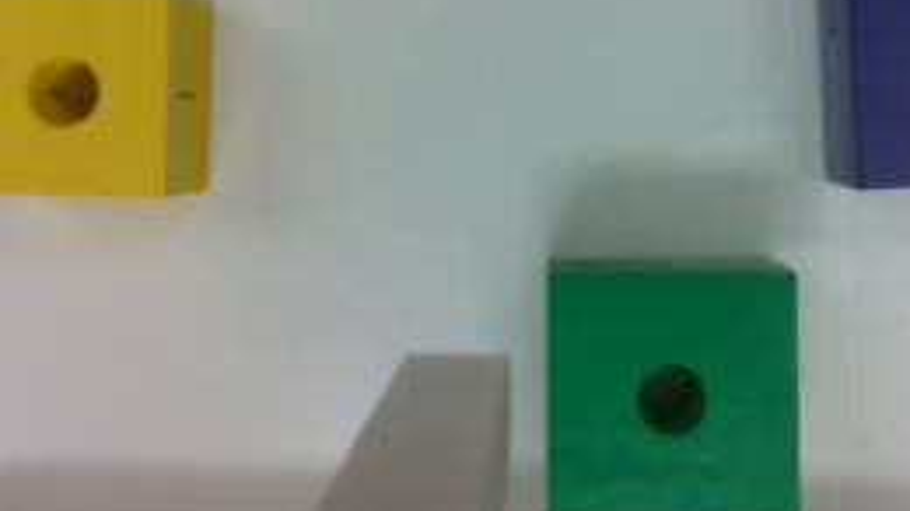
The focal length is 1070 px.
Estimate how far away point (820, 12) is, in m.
0.272
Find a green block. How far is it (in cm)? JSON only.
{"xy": [670, 351], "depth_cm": 24.7}
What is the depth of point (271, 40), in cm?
27.6
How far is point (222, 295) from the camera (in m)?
0.275
